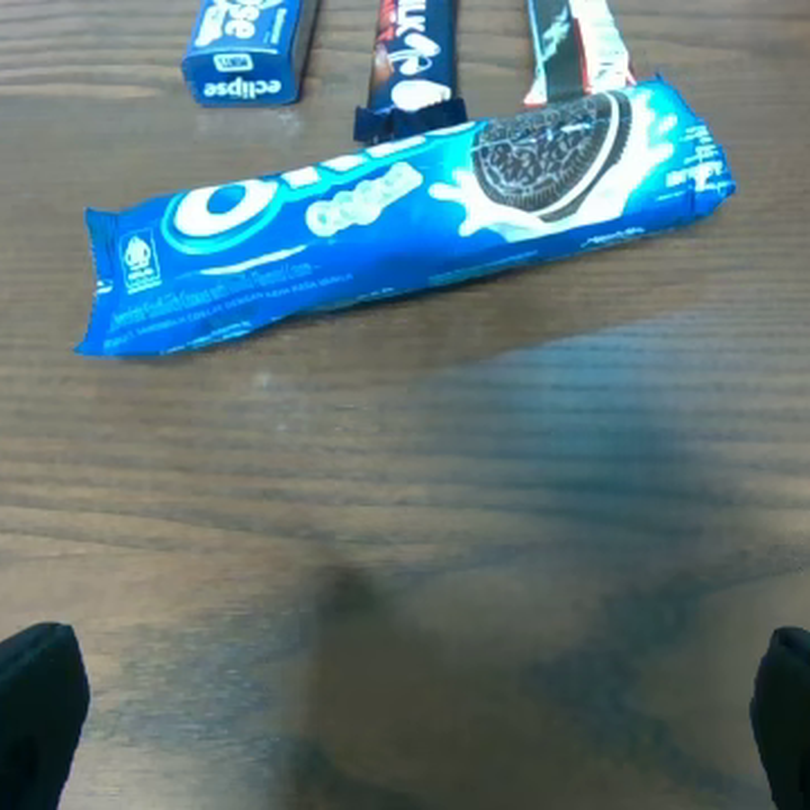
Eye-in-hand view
Q1. Along the gripper's forward direction, how far do the fingertips have left to the small blue packet at (480, 199) in inches?
A1. I'd say 5.0 inches.

Q2. What side-to-side motion aligns the claw with the small blue packet at (480, 199) in inches?
A2. Looks like 0.7 inches to the right.

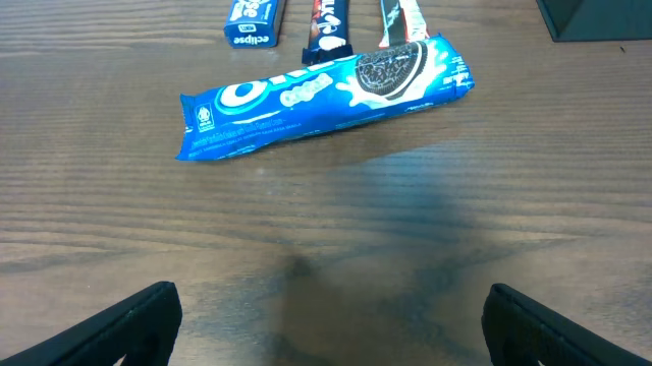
Q3. Along the gripper's forward direction, how far do the fingertips have left to the Oreo packet at (359, 89) in inches?
A3. I'd say 5.0 inches.

Q4. What side-to-side motion aligns the claw with the Oreo packet at (359, 89) in inches?
A4. Looks like 0.7 inches to the right.

